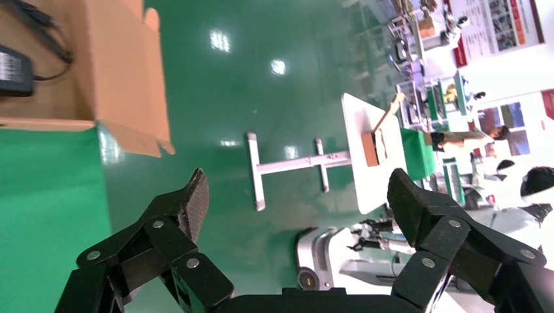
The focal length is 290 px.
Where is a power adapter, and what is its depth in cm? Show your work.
Location: (14, 69)
Edges: (17, 52), (17, 96)
Size in the image = 96 - 52 = 44 px
True size ~ 5.1 cm
Distance = focal length * true size / size in the image = 290 * 5.1 / 44 = 33.6 cm
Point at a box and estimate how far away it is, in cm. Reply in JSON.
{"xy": [118, 72], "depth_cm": 42.3}
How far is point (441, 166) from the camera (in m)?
5.259
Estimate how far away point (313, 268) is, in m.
1.917
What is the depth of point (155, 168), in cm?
125.7
